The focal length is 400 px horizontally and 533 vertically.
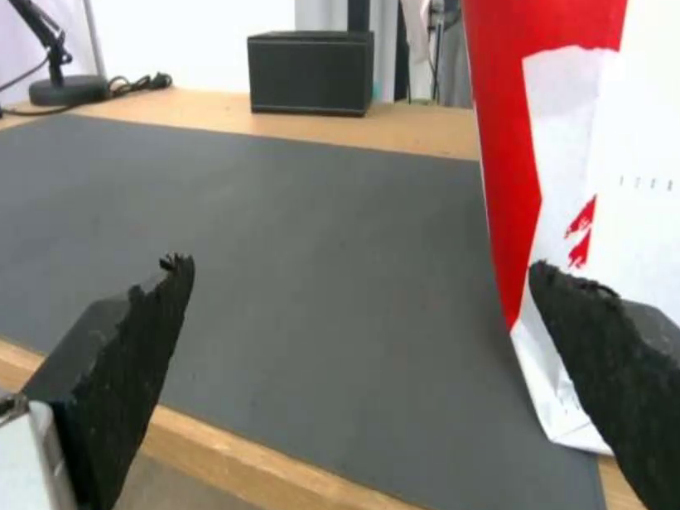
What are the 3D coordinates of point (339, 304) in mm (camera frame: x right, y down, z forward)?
(-1, 29, 311)

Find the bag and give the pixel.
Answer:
[617,138]

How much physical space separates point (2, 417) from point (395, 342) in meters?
0.233

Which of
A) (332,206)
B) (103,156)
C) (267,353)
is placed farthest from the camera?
(103,156)

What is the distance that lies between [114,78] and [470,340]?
1041 mm

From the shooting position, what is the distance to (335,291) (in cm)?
32.2

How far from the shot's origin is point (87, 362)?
0.263 feet

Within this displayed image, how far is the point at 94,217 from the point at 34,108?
542 mm

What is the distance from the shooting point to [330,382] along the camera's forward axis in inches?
9.82

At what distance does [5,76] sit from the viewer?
3.545 ft

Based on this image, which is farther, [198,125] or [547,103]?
[198,125]

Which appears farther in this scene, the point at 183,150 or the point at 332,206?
the point at 183,150

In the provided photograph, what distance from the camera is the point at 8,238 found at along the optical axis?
1.232 ft

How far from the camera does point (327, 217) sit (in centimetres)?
41.8

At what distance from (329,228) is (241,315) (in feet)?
0.434

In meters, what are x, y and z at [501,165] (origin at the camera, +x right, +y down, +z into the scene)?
(0.082, -0.034, 0.211)

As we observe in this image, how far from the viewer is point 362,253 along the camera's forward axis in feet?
1.205

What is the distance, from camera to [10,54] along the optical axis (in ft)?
3.449
